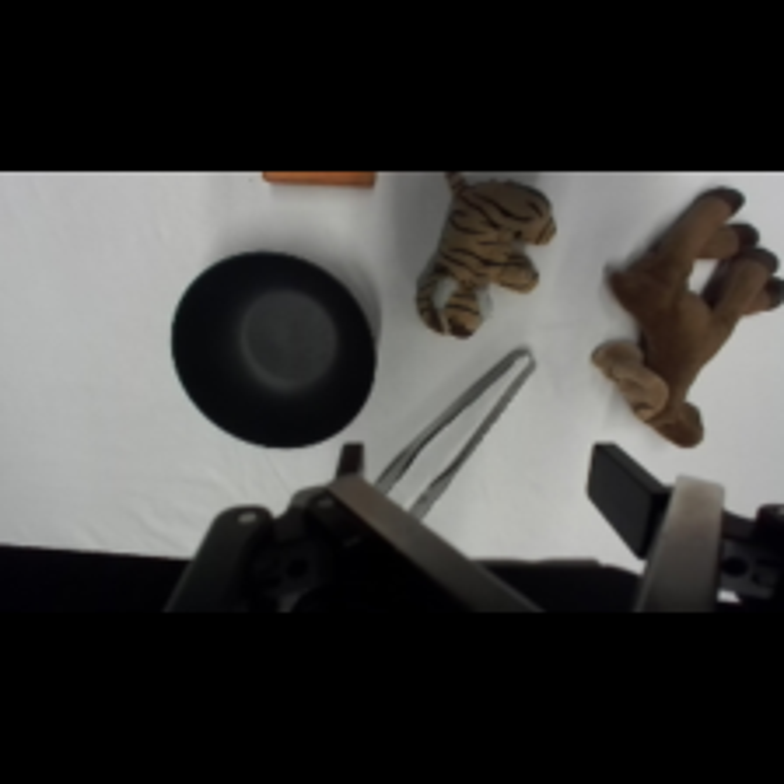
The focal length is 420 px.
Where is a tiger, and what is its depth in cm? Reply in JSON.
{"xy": [484, 229], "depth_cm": 33.9}
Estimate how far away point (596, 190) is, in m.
0.377
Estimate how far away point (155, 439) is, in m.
0.475
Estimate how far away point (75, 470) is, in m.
0.490
